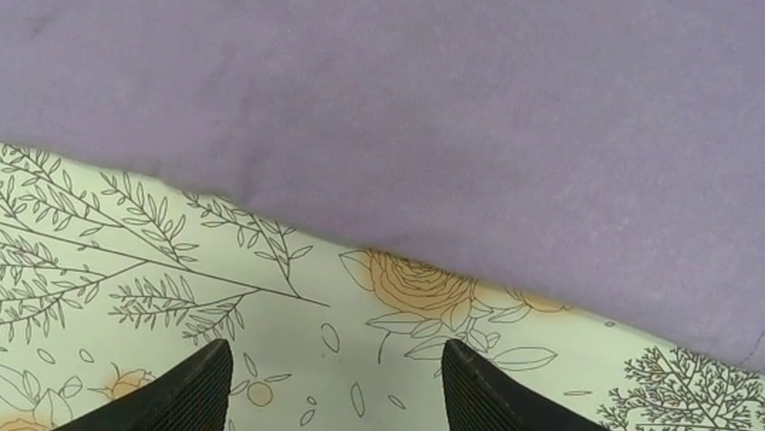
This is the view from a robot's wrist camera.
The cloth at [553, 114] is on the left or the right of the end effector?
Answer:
right
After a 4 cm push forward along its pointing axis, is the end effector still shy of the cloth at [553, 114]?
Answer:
yep
